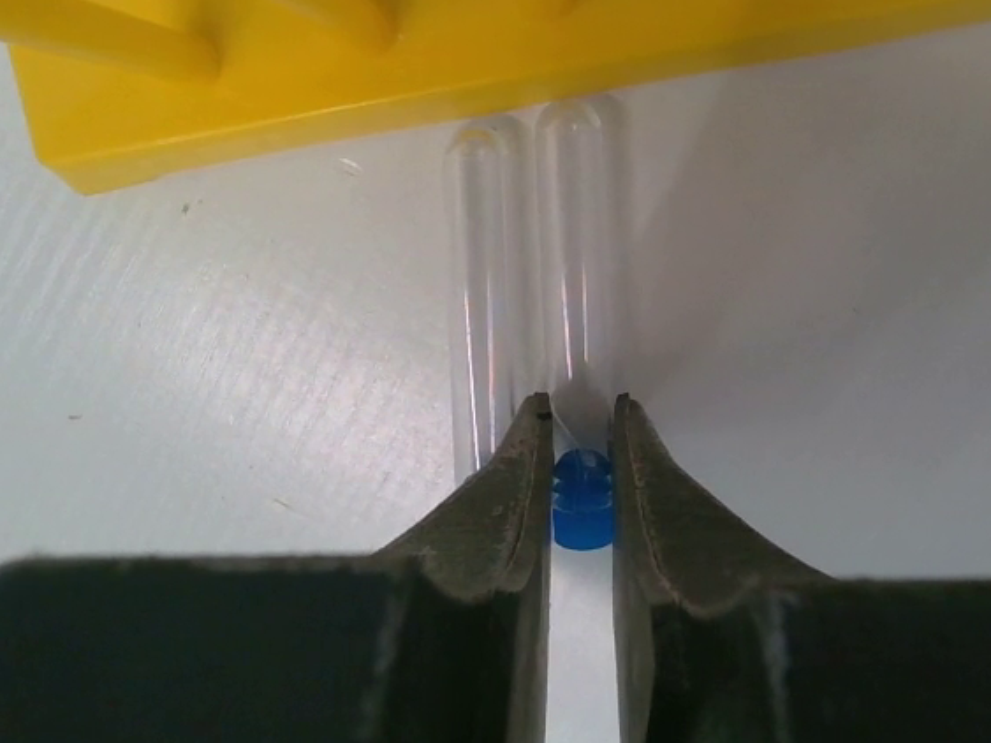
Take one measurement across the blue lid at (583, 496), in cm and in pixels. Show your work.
Real size ≈ 1.8 cm
Edges: (583, 449), (583, 550)
Size in pixels = 550 - 449 = 101 px
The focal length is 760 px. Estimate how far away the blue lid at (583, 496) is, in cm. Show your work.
Distance from the camera = focal length × real size / size in pixels = 760 × 1.8 / 101 = 13.5 cm
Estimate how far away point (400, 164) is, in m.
0.15
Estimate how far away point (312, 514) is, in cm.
15.9
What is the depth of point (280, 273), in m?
0.15
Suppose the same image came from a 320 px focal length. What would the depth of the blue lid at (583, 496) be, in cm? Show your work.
Distance from the camera = focal length × real size / size in pixels = 320 × 1.8 / 101 = 5.7 cm
